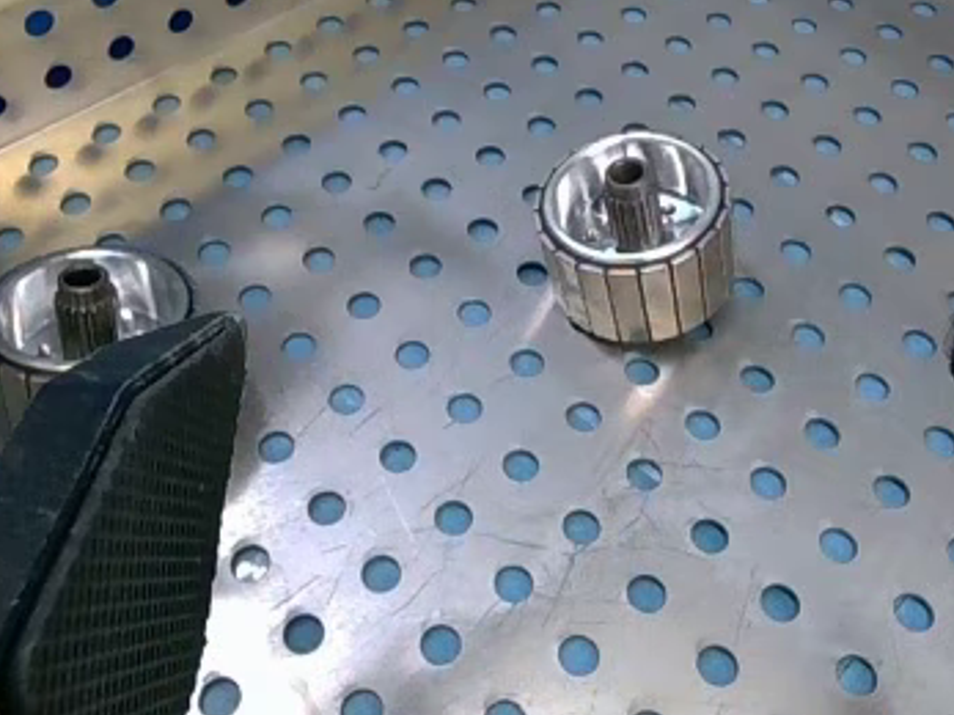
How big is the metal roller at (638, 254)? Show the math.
True size ≈ 3.9 cm
Edge pixels: (624, 136), (649, 341)
Apparent size = sqrt((649 - 624)^2 + (341 - 136)^2) = 207 px
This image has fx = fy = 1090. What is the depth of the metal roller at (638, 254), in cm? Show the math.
Depth = focal length * true size / apparent size = 1090 * 3.9 / 207 = 20.5 cm
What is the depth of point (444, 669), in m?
0.162
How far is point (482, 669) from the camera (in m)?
0.162
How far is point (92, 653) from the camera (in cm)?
6.5
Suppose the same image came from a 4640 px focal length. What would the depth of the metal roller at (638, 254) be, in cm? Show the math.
Depth = focal length * true size / apparent size = 4640 * 3.9 / 207 = 87.4 cm
